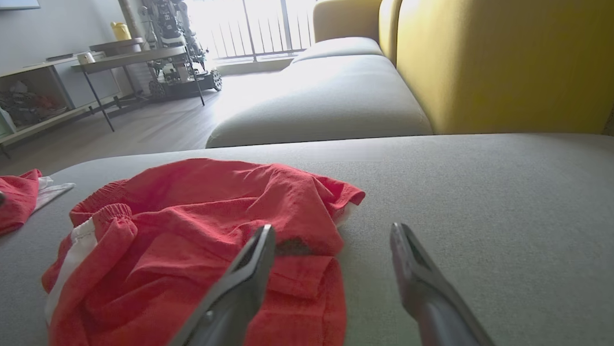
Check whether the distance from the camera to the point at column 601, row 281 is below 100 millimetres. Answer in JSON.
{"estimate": false}
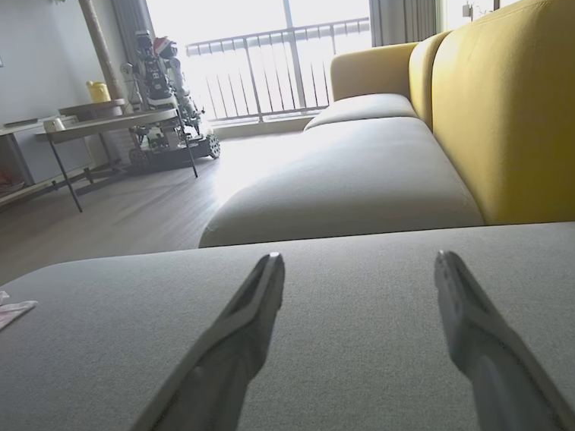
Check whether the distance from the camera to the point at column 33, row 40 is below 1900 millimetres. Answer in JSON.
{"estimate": false}
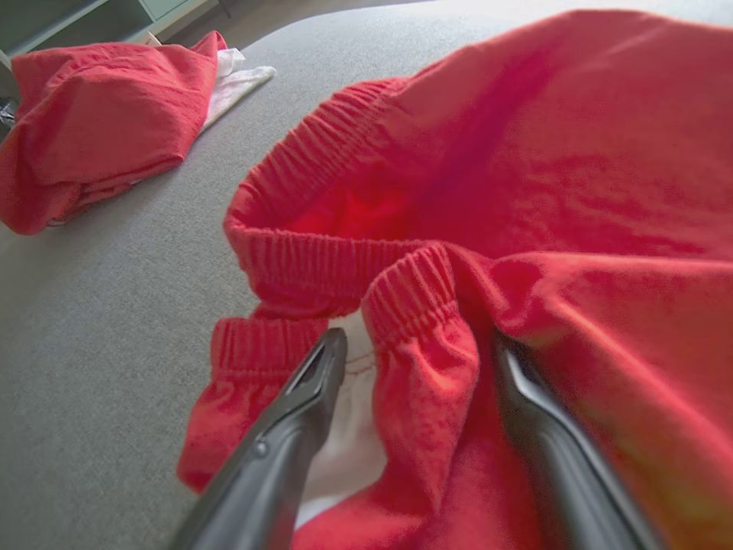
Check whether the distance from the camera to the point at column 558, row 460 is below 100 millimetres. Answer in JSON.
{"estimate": true}
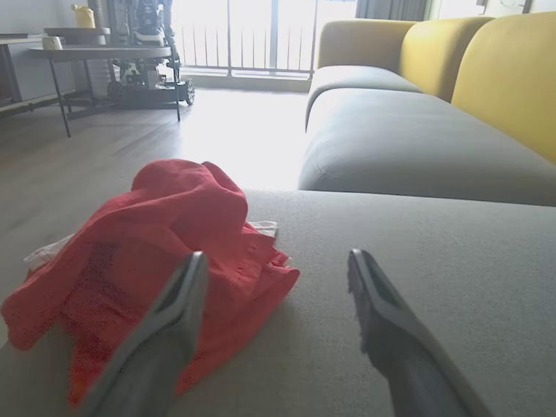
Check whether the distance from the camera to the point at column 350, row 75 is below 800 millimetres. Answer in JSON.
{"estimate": false}
